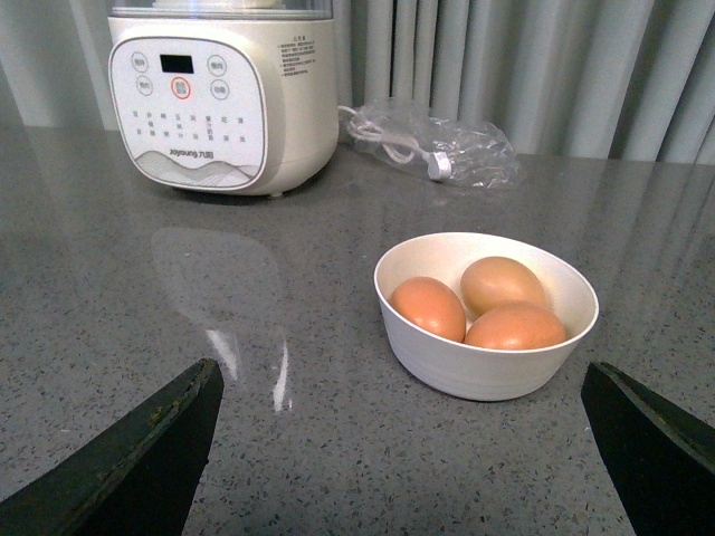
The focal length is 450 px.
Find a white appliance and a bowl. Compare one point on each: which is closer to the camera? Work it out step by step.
White appliance: pixel (225, 94), depth ≈ 37.6 cm
Bowl: pixel (463, 371), depth ≈ 20.7 cm
Compare the depths: 20.7 < 37.6
Closer to the camera: bowl
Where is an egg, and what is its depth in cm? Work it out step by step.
Pixel: (426, 302)
Edges: (397, 288), (465, 322)
Apparent size = √((465 − 397)² + (322 − 288)²) = 76 px
Real size ≈ 4.2 cm
Depth = focal length × real size / apparent size = 450 × 4.2 / 76 = 24.9 cm
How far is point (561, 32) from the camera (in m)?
0.561
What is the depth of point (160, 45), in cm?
36.4
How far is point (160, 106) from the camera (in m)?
0.392
